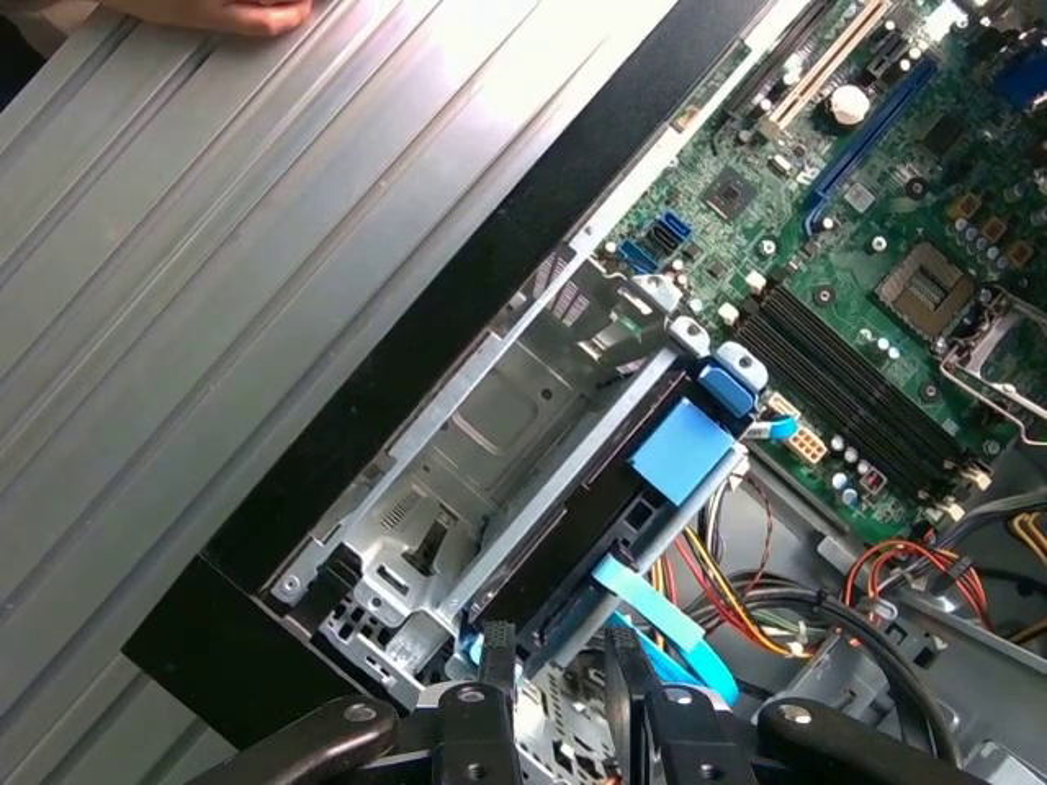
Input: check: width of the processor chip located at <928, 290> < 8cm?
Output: yes
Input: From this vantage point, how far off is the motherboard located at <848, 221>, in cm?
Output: approx. 33.4cm
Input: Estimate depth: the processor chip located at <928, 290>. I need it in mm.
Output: approx. 335mm
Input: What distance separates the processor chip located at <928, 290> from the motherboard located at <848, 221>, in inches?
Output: approx. 2.2in
